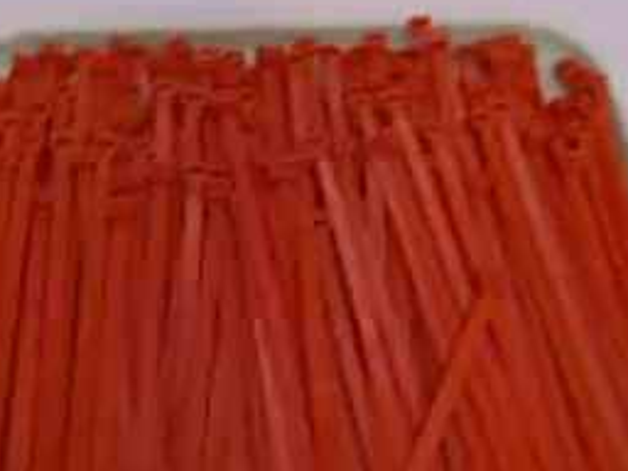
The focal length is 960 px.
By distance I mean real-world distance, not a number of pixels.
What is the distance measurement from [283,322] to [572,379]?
0.093 metres

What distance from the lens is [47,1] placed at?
1.379 ft

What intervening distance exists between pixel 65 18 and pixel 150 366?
0.189m

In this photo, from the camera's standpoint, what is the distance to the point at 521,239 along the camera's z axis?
34.3cm

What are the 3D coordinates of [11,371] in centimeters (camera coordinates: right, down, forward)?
(-9.5, 4.3, 29.3)

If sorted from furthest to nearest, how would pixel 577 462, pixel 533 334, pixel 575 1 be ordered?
pixel 575 1, pixel 533 334, pixel 577 462

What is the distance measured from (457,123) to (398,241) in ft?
0.208

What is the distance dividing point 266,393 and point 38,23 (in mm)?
211

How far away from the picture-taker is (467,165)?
1.188 ft

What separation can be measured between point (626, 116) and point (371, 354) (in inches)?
6.77

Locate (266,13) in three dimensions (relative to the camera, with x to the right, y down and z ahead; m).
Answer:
(-0.022, -0.099, 0.429)

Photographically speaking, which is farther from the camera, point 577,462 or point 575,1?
point 575,1

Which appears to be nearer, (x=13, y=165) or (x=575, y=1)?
(x=13, y=165)

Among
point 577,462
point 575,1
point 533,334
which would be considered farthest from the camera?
point 575,1

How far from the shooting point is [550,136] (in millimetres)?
379

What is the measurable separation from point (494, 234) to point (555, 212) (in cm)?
2.7

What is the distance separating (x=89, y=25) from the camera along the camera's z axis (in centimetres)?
41.2

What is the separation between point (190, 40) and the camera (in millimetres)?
400

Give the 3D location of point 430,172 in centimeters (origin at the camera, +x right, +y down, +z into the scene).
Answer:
(4.2, -2.3, 35.8)

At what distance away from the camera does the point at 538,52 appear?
0.415 metres

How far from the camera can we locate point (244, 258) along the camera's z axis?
1.061 ft

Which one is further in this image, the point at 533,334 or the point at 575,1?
the point at 575,1

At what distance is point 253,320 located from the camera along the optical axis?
1.018 ft
